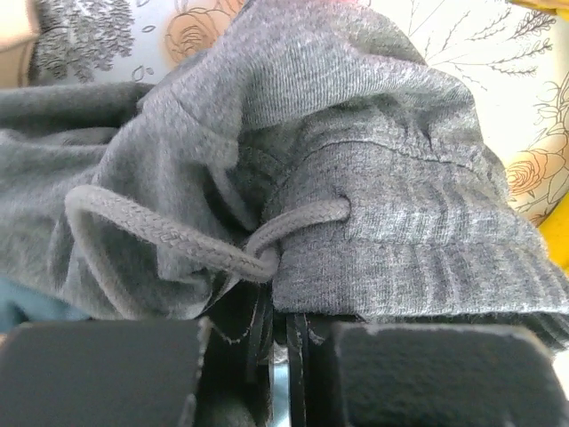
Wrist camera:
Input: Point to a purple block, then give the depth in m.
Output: not visible
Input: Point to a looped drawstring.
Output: [160, 231]
